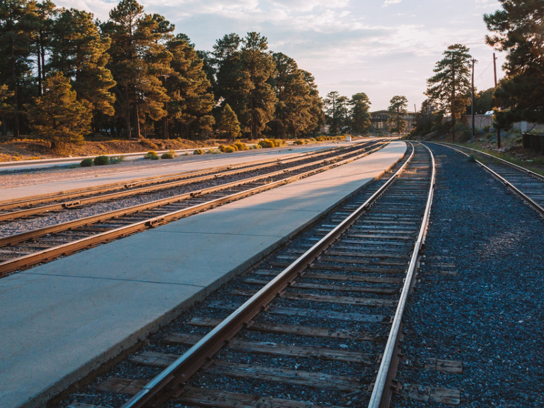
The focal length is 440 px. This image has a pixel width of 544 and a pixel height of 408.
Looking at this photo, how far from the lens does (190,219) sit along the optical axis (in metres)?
9.45

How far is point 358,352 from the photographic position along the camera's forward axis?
3.85 metres

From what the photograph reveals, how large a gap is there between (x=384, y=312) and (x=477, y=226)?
17.1ft

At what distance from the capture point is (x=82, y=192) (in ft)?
46.3

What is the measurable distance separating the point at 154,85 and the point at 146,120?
1856cm

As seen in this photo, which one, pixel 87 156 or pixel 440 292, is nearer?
pixel 440 292

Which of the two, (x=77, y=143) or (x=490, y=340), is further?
(x=77, y=143)

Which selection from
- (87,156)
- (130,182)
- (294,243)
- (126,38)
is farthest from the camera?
(126,38)

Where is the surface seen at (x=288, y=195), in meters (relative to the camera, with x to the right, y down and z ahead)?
(0.47, -0.24, 12.51)

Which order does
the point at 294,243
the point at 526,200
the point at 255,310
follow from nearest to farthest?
the point at 255,310 < the point at 294,243 < the point at 526,200

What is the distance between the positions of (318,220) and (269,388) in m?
6.25

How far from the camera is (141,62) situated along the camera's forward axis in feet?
160

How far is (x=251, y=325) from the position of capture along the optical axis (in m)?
4.39

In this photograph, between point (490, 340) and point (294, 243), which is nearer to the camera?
point (490, 340)

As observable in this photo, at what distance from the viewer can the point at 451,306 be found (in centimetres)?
488

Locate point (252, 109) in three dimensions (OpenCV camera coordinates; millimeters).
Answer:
(-3152, -15644, 72356)

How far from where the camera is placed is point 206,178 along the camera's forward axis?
1794cm

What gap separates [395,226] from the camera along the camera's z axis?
890 centimetres

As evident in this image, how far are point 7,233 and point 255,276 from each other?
5576 mm

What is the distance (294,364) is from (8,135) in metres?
57.6

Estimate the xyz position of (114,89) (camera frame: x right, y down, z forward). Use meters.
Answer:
(-19.81, -14.42, 56.04)

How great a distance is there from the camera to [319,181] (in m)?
16.0

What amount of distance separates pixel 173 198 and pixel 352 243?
241 inches
